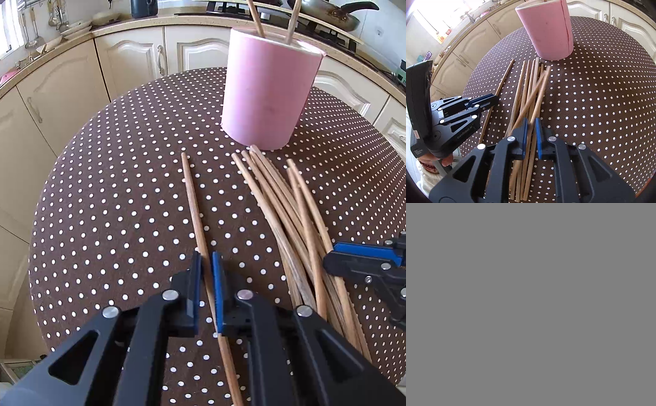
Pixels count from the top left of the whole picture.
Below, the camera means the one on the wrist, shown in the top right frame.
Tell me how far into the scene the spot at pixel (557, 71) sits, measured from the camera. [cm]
15.2
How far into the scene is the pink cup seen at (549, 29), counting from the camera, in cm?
10.6
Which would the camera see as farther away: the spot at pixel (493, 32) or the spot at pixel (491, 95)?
spot at pixel (493, 32)
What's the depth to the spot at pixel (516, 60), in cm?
20.1
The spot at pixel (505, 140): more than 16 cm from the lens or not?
No.
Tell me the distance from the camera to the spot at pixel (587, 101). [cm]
11.5
